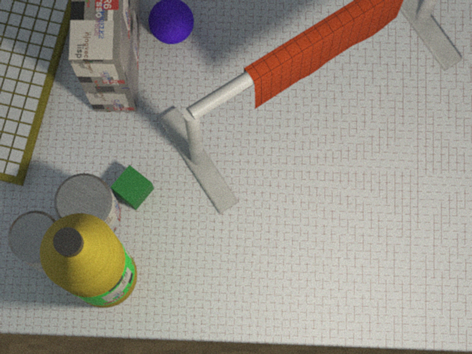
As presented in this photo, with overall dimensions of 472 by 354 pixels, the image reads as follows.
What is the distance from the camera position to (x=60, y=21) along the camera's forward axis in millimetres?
1391

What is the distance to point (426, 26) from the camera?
55.00 inches

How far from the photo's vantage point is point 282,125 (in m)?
1.378

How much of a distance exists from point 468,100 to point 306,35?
35.0 centimetres

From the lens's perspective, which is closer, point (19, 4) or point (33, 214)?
point (33, 214)

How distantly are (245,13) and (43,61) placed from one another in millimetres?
294

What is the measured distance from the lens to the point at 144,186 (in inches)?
51.88

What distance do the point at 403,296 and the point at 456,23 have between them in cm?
40.0

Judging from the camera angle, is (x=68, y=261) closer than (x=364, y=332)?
Yes

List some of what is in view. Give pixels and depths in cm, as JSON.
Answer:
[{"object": "bottle", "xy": [88, 260], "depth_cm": 106.3}, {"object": "can", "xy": [88, 199], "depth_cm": 124.2}]

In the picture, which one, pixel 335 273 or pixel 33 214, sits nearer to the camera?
pixel 33 214

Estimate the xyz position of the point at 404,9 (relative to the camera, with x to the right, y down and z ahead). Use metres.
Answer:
(0.240, -0.239, 1.403)

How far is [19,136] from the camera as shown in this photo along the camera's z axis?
4.457 ft

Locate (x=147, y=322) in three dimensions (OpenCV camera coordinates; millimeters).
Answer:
(-118, 195, 1319)

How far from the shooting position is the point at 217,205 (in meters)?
1.341

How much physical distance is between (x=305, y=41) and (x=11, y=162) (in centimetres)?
46.3

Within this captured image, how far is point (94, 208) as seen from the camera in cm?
124.0

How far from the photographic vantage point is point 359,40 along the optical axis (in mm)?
1235
